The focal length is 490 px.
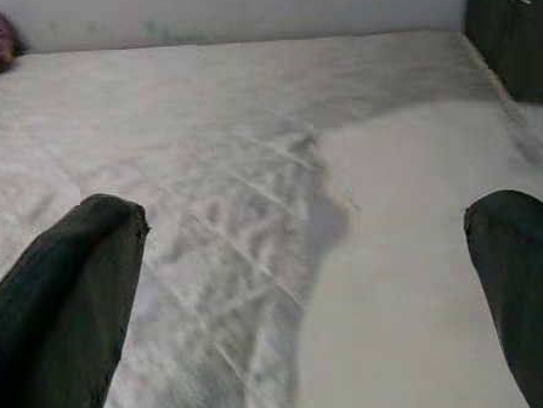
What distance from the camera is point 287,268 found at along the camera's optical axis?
557 mm

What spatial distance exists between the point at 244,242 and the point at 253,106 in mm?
413

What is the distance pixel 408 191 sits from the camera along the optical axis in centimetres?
38.3

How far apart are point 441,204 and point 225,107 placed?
664 mm

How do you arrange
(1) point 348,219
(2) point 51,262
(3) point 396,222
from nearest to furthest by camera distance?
(2) point 51,262 < (3) point 396,222 < (1) point 348,219

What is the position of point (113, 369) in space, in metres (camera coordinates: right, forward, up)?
(-0.028, 0.089, -0.029)

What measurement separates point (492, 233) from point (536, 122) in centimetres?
39.5

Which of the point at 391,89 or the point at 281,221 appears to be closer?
the point at 281,221

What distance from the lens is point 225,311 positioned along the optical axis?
0.514m

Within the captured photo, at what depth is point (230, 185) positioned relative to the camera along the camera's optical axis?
71.5 centimetres

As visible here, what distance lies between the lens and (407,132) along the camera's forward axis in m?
0.474

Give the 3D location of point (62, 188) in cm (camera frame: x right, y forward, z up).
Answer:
(-31.8, 75.6, 2.3)

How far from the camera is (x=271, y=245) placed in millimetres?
594

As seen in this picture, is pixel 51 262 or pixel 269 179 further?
pixel 269 179

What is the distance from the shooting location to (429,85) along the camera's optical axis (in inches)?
36.56

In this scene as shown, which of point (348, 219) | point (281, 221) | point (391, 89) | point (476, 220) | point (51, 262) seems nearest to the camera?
point (51, 262)

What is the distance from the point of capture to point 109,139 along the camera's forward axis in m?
0.892

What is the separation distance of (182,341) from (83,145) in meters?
0.527

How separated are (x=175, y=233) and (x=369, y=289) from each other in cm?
35.7

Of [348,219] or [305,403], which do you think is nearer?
[305,403]

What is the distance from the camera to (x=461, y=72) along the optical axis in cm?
96.6

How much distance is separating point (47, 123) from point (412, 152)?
2.635 feet

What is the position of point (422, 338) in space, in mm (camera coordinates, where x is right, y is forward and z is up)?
(82, 273, -73)
